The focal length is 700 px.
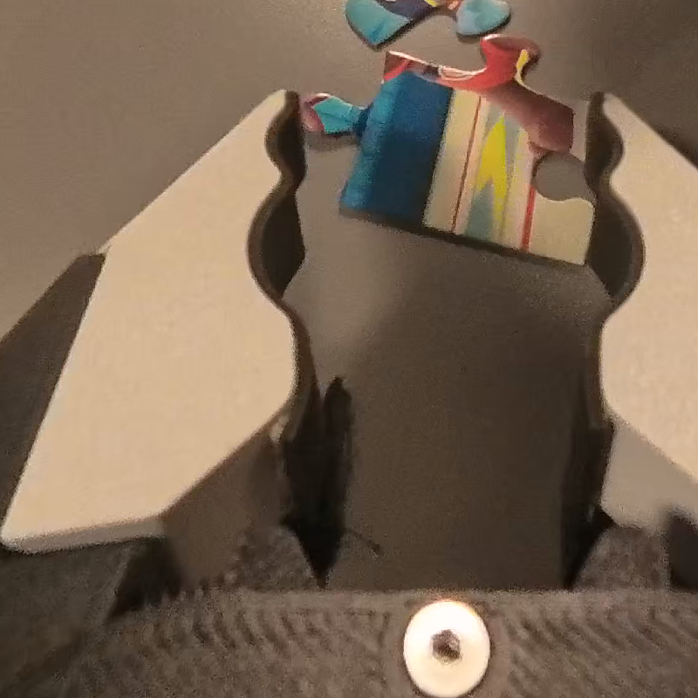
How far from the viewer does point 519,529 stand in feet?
0.488

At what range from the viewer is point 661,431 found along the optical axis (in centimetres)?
7.0

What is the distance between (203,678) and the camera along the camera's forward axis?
58 millimetres

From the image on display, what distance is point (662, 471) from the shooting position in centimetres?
6.8

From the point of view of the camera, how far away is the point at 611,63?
162 mm

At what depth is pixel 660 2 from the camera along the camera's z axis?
0.164 meters

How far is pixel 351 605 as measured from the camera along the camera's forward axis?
0.196ft

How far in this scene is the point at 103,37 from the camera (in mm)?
177
